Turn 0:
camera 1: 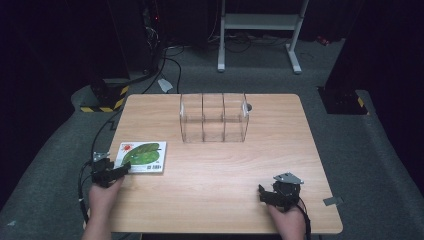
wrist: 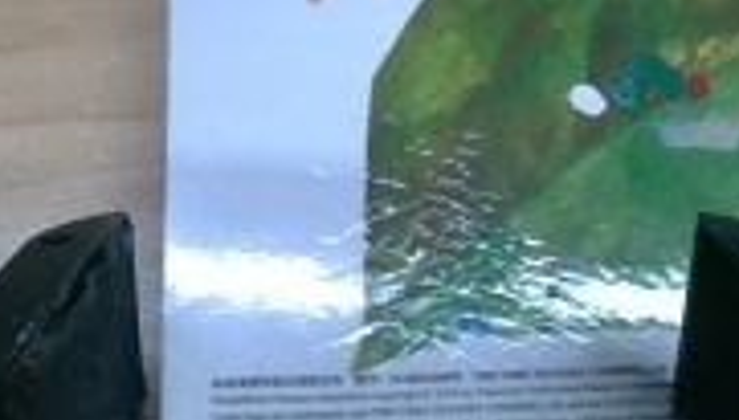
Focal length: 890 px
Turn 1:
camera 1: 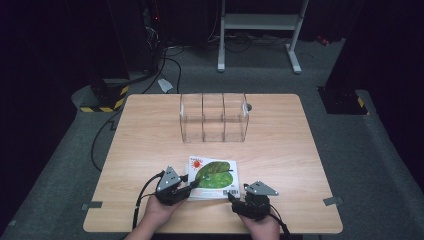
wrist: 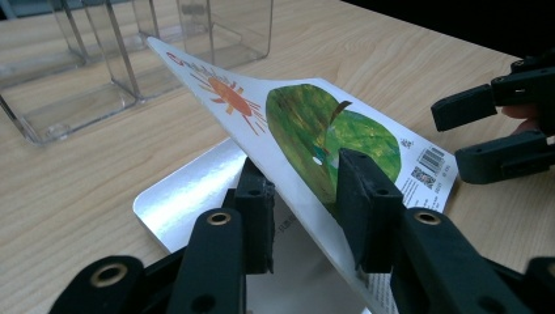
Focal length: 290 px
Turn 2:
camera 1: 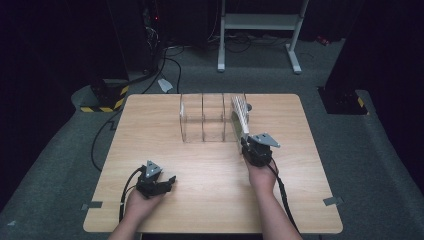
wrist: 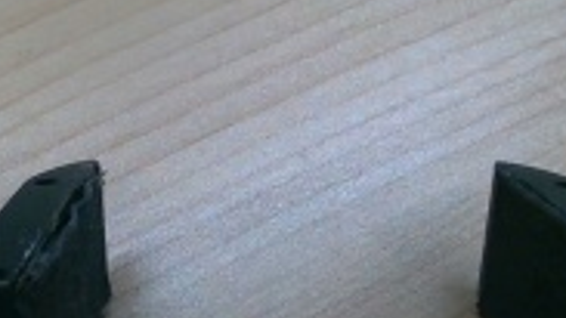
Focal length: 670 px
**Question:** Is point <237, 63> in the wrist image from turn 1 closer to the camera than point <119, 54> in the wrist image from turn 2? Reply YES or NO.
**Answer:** NO

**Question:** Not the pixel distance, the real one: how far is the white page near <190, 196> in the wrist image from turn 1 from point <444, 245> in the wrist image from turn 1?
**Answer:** 14.6 cm

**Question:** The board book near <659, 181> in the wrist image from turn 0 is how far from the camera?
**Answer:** 12.0 cm

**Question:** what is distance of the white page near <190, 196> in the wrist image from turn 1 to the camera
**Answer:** 17.4 cm

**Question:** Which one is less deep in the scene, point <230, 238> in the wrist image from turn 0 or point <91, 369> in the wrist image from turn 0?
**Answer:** point <91, 369> in the wrist image from turn 0

